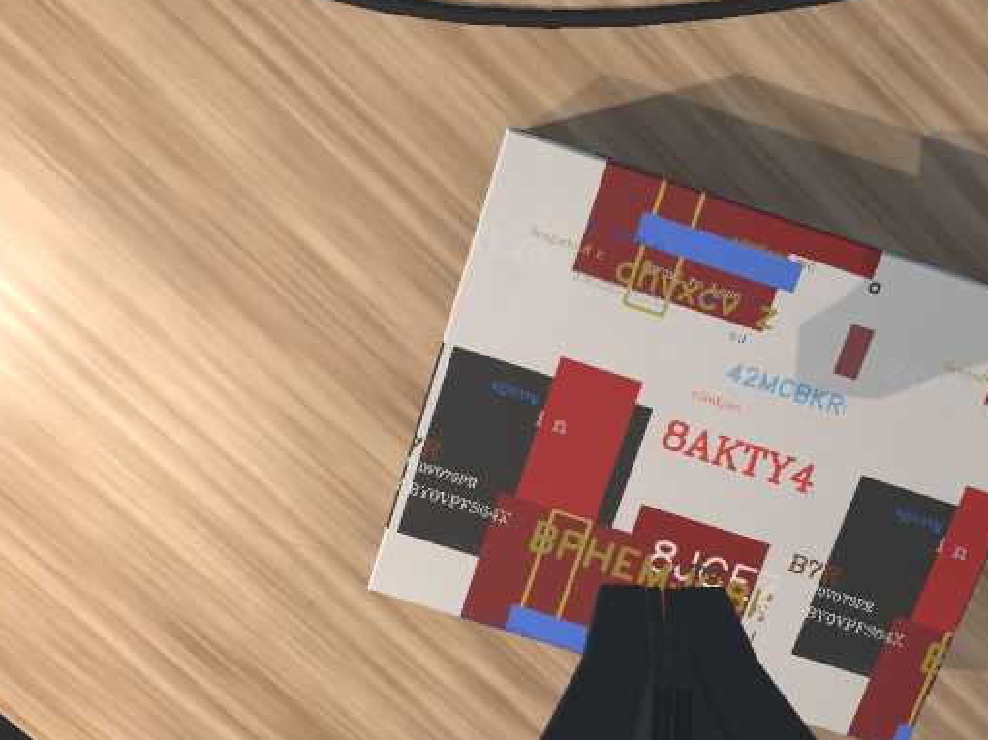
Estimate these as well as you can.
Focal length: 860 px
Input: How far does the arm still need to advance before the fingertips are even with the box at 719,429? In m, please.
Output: 0.072 meters in the pointing direction.
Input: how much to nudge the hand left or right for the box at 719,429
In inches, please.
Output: Something like 0.7 inches to the right.
